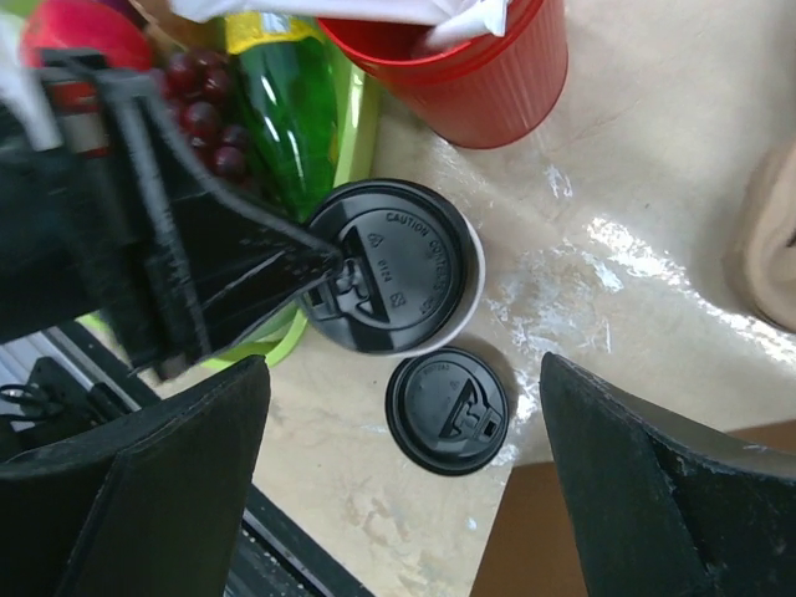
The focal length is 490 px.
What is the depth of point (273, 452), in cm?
41.9
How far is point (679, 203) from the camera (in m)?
0.300
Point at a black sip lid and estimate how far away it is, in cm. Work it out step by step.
Location: (404, 241)
Edges: (377, 353), (396, 181)
Apparent span = √((396 − 377)² + (353 − 181)²) = 173 px
True span ≈ 8.3 cm
Distance = focal length × true span ÷ apparent span = 490 × 8.3 ÷ 173 = 23.5 cm
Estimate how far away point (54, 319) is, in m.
0.153
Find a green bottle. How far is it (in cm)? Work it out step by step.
Location: (280, 61)
Edges: (242, 122), (335, 105)
Apparent span = √((335 − 242)² + (122 − 105)²) = 95 px
True span ≈ 6.3 cm
Distance = focal length × true span ÷ apparent span = 490 × 6.3 ÷ 95 = 32.5 cm
